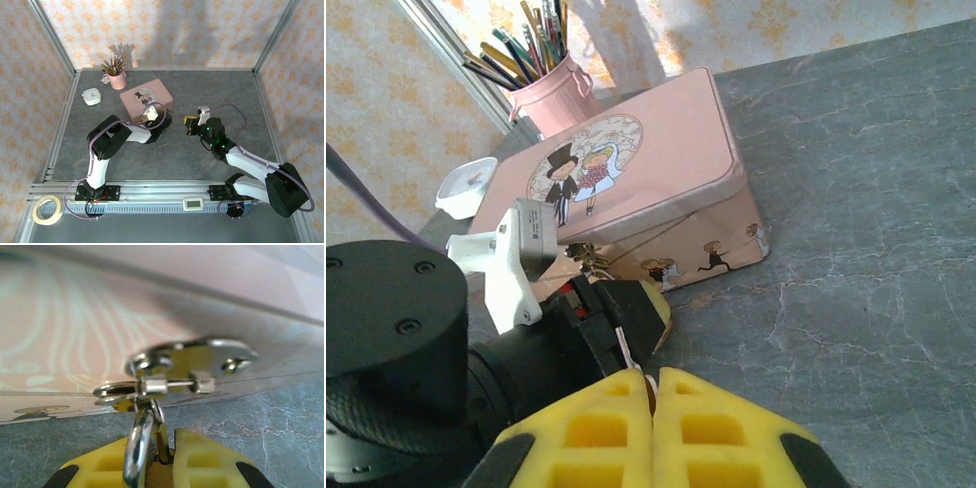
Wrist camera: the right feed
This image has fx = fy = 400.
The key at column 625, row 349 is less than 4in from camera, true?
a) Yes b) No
b)

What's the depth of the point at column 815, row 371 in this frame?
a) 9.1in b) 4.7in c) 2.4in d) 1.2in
a)

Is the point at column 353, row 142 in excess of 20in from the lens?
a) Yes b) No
a)

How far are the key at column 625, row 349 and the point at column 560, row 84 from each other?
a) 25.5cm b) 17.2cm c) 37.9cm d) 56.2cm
c)

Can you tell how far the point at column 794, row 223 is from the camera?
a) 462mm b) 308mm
b)

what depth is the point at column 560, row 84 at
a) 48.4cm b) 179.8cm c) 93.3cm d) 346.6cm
a)

